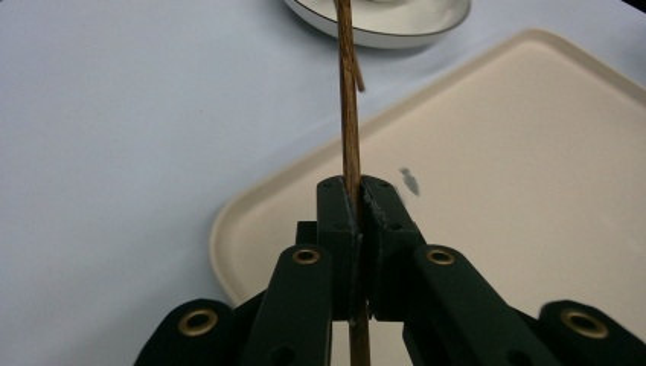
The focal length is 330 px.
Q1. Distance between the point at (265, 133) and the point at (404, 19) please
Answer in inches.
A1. 7.4 in

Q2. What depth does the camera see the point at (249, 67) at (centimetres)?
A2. 25.1 cm

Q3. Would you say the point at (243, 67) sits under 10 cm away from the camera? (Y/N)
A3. N

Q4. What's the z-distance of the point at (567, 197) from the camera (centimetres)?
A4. 22.7 cm

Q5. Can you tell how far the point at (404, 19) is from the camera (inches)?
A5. 12.2 in

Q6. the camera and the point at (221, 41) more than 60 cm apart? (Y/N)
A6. N

